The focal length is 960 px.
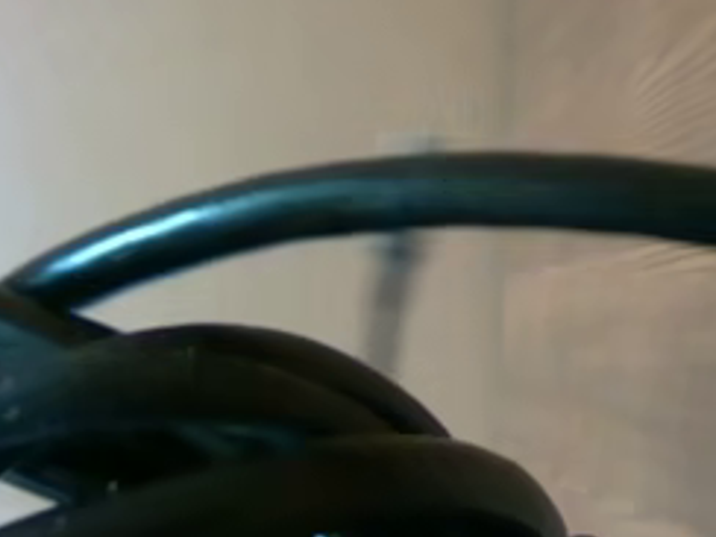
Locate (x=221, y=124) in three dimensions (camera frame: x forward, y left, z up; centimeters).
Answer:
(94.3, 12.4, 13.8)

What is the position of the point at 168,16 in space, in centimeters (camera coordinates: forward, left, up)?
(94.8, 17.5, 24.2)

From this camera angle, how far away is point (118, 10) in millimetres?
947

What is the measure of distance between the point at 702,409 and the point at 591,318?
186mm

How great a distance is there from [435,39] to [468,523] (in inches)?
36.19

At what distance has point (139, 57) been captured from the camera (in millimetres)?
945

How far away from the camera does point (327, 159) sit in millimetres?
944

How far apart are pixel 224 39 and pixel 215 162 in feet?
0.396

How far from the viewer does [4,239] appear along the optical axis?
3.047ft

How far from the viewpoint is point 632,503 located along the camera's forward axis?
22.75 inches

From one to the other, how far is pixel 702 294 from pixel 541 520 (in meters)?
0.448

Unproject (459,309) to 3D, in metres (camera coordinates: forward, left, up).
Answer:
(0.937, -0.102, -0.040)

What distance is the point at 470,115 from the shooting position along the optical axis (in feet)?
3.139

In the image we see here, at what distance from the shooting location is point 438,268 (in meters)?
0.939

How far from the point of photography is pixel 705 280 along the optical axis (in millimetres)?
493

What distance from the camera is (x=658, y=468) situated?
54.4 cm

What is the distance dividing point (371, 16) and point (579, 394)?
0.460 m

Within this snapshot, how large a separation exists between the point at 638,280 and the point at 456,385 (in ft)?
1.199
